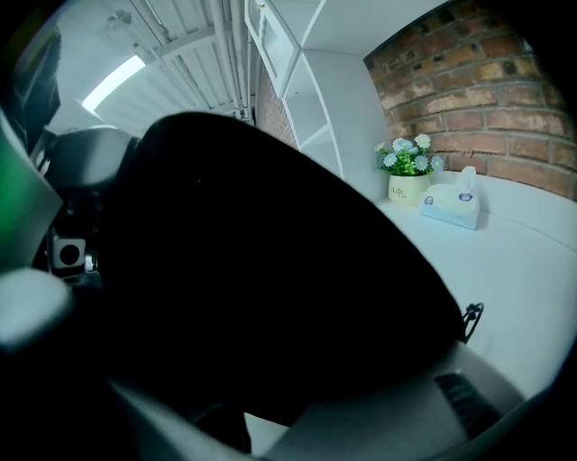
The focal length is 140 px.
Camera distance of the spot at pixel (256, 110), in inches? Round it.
98 inches
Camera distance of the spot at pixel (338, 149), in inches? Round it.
13 inches
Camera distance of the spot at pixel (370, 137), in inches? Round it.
13 inches
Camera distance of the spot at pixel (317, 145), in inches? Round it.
21 inches
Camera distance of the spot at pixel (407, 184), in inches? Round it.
11 inches
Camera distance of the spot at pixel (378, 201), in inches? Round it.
15 inches
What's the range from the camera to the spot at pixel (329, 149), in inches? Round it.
22 inches
